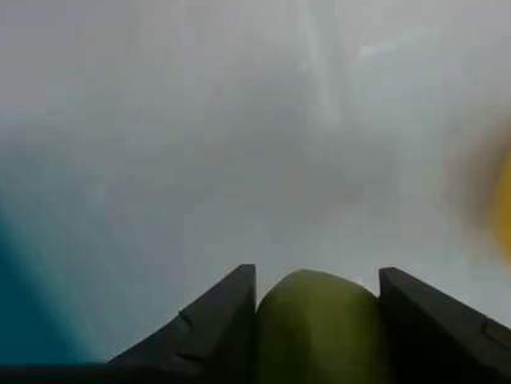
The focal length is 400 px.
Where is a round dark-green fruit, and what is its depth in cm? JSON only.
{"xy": [313, 340], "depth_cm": 8.2}
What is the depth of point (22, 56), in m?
0.16
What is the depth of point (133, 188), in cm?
17.2
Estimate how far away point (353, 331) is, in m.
0.09
